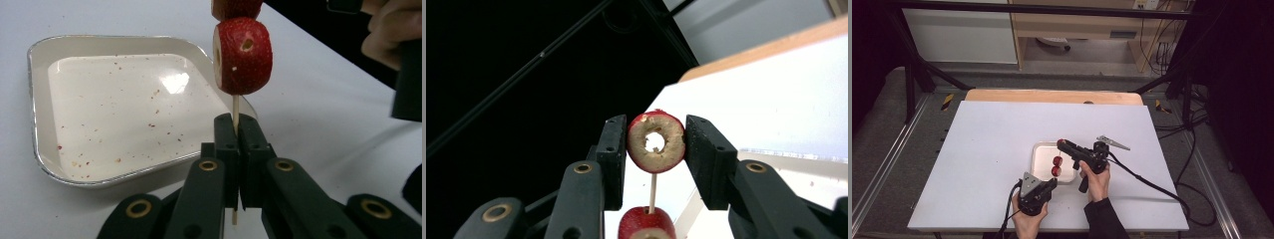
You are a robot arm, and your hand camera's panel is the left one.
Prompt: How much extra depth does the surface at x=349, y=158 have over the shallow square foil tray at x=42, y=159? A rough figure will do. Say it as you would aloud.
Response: four inches

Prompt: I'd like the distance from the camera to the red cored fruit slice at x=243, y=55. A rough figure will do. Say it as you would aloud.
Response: three inches

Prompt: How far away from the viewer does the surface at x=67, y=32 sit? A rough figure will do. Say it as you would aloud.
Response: nine inches

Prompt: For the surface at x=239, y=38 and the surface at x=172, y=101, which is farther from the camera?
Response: the surface at x=172, y=101

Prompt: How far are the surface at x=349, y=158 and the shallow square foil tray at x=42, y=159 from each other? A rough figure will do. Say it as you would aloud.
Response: nine inches

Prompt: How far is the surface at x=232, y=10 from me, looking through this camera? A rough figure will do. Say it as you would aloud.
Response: three inches

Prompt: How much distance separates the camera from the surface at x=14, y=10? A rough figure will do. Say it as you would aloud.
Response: nine inches

